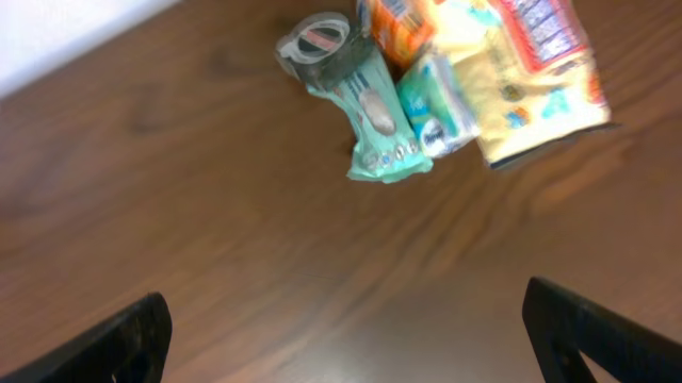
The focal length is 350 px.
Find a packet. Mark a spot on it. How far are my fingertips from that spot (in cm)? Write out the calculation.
Where the fingertips would meet: at (337, 316), depth: about 9.5 cm
Packet: at (429, 90), depth: about 26.1 cm
Ahead = object depth - fingertip depth = 26.1 - 9.5 = 16.6 cm
Right of the fingertips: about 7.0 cm
Down from the fingertips: about -11.0 cm
Straight-line distance = sqrt(ahead^2 + right^2 + down^2) = sqrt(16.6^2 + 7.0^2 + (-11.0)^2) = 21.1 cm
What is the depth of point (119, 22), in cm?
31.3
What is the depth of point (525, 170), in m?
0.313
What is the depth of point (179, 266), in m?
0.309
